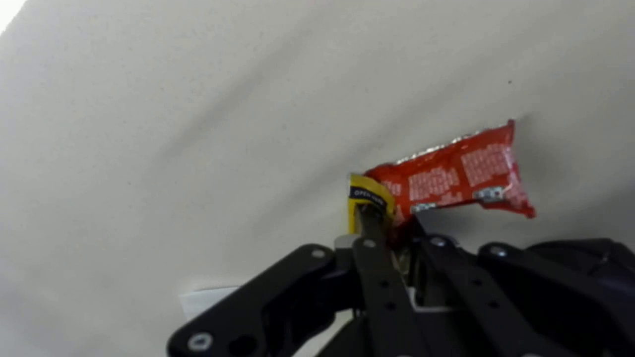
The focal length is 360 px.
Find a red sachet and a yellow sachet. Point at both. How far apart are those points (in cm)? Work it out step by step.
Red sachet: at (461, 170), depth ≈ 14.5 cm
Yellow sachet: at (371, 190), depth ≈ 15.8 cm
Offset across the image ≈ 3.5 cm
Depth offset = 15.8 - 14.5 = 1.3 cm
Straight-line distance = √(offset across the image² + depth offset²) = √(3.5² + 1.3²) = 3.7 cm
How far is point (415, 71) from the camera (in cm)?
14.7
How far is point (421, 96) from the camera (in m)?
0.151
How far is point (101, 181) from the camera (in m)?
0.177
